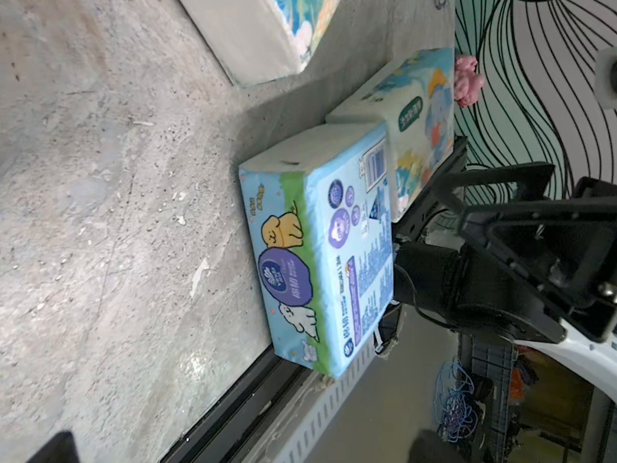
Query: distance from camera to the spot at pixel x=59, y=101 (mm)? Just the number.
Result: 149
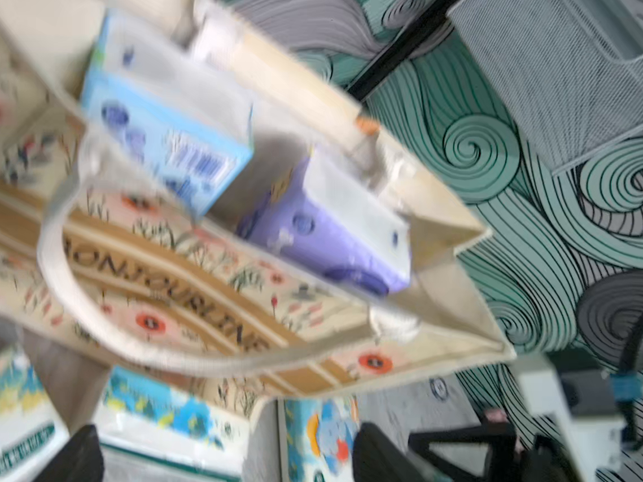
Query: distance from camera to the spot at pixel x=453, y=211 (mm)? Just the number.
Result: 332
